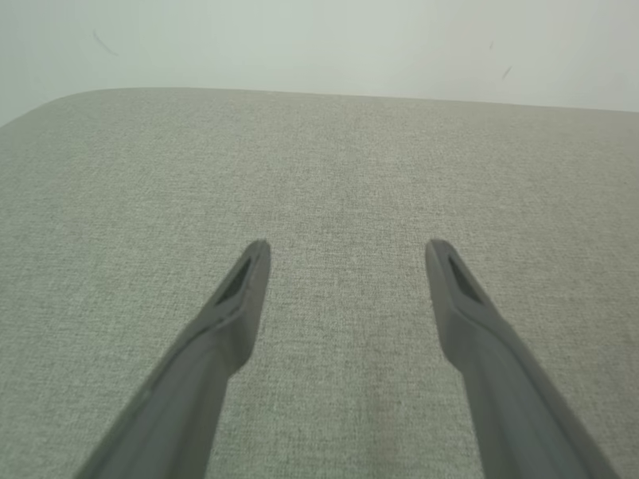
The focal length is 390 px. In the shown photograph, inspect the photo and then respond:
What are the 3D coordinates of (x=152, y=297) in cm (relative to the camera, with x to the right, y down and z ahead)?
(-8.6, 3.0, 20.4)

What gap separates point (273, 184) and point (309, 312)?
112mm

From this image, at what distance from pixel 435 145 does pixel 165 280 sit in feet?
0.76

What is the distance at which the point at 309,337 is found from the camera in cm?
18.6

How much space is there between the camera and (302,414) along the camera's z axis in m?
0.16

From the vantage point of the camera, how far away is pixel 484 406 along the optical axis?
6.8 cm

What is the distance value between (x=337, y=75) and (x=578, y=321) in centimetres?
50.6

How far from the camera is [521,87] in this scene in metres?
0.58

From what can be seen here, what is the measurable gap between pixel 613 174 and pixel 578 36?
381 millimetres

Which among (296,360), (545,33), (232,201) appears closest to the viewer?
(296,360)

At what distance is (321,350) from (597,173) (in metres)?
0.26

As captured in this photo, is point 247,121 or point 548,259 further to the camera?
point 247,121

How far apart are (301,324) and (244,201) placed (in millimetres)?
103

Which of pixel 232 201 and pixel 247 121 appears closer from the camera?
pixel 232 201

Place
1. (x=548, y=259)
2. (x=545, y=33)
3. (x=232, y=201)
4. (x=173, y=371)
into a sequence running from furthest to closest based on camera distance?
(x=545, y=33), (x=232, y=201), (x=548, y=259), (x=173, y=371)

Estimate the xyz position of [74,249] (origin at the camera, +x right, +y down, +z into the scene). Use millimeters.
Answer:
(-142, 6, 230)

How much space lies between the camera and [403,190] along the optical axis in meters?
0.26

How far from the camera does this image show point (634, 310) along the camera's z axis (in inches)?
7.47

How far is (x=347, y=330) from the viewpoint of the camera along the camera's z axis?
0.19m

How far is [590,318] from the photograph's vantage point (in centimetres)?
18.7

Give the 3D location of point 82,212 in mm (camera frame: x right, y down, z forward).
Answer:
(-152, -18, 256)

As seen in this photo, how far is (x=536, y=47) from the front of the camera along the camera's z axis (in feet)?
1.78

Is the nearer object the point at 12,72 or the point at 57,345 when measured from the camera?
the point at 57,345
